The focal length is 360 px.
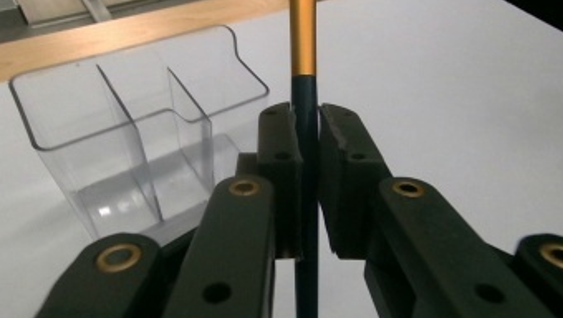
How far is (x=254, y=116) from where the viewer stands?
0.749ft

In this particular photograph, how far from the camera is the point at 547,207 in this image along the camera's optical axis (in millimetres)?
302

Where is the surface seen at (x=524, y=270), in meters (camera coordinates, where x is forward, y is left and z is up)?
(0.061, -0.042, -0.019)

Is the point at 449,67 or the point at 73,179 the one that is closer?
the point at 73,179

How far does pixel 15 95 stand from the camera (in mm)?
178

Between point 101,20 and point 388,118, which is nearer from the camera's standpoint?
point 388,118

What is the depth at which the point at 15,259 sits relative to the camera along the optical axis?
0.742ft

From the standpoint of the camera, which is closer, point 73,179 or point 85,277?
point 85,277

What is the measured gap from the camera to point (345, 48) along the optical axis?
0.426 meters

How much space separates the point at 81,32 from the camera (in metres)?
0.425

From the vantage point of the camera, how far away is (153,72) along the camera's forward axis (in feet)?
0.771

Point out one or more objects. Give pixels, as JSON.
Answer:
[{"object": "clear plastic three-compartment holder", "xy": [133, 126]}]

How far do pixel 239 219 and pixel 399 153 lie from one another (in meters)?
0.281

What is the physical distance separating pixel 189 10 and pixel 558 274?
19.88 inches

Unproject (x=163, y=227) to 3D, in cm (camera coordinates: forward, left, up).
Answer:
(25.1, 8.3, -4.8)

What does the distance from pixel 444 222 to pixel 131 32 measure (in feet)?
1.492

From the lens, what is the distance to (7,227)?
0.240 m

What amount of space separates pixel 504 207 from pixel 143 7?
1730 millimetres
